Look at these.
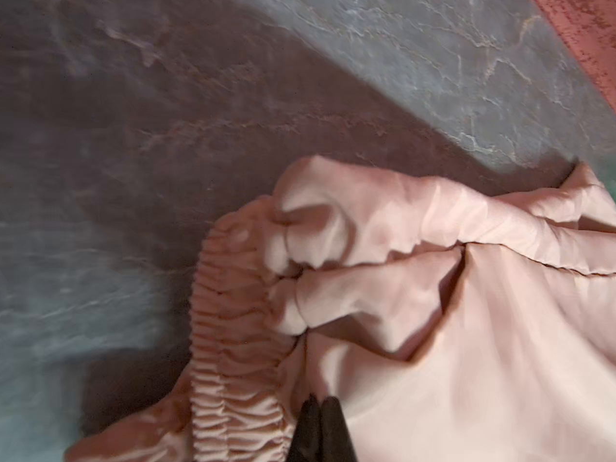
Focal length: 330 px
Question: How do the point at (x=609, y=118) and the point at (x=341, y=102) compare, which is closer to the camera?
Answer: The point at (x=341, y=102).

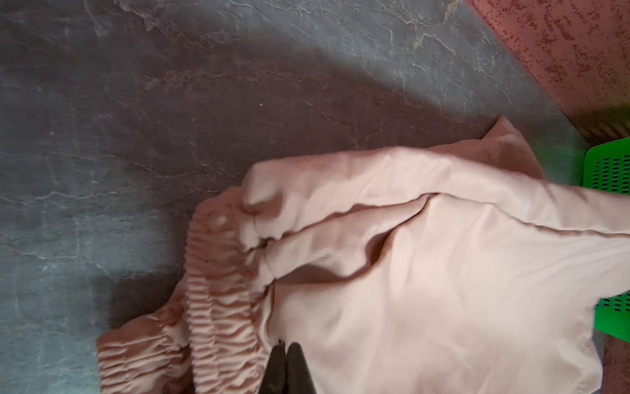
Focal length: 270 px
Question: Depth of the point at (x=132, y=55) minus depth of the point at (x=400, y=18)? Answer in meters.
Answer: Approx. -0.134 metres.

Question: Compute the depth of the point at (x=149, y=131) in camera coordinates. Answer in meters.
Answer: Approx. 0.148 metres.

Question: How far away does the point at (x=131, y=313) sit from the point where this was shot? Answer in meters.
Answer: Approx. 0.140 metres.

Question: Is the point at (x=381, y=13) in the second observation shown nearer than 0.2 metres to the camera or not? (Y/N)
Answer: N.

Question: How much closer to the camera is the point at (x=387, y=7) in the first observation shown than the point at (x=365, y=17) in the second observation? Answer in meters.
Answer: 0.050 metres.

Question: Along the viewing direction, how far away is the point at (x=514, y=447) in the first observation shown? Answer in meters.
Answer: Approx. 0.176 metres.

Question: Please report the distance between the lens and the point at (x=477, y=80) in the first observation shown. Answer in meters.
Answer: Approx. 0.251 metres.

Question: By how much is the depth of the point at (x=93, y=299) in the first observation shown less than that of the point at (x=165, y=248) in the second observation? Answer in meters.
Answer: 0.023 metres.

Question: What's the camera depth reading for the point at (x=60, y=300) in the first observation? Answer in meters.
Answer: Approx. 0.123 metres.

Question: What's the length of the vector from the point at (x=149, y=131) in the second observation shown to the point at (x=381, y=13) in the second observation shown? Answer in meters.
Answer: Approx. 0.230 metres.

